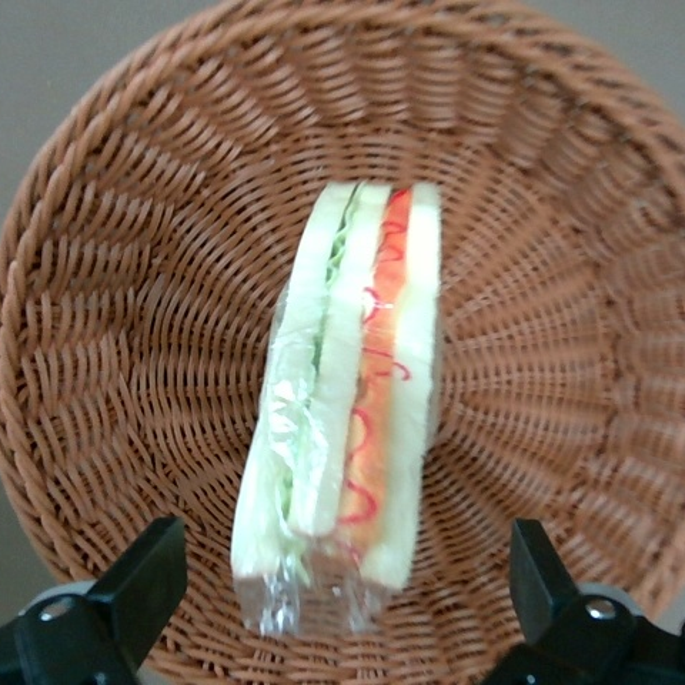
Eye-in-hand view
Input: Say whether the wrapped sandwich at <347, 386> is less than 1 in from the pincer tips. (Y/N)
Output: N
Input: Say whether the basket at <618, 286> is less than 3 in from the pincer tips. (Y/N)
Output: N
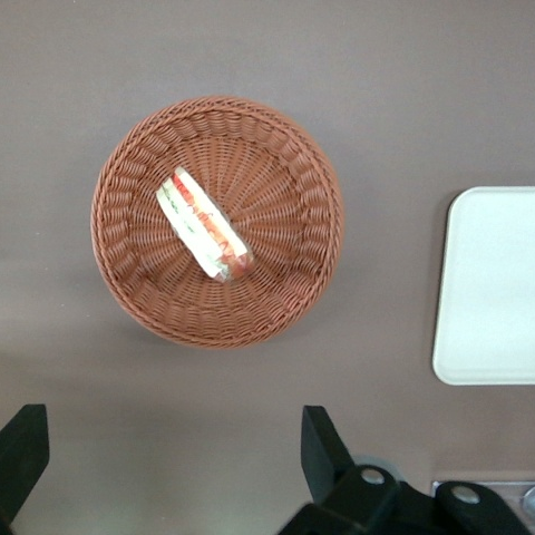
Input: Say whether the round reddish-brown basket at <295, 201> is less than 40 in from the pincer tips. (Y/N)
Output: Y
Input: Say whether the sandwich at <204, 224> is less than 7.3 in from the pincer tips. (Y/N)
Output: N
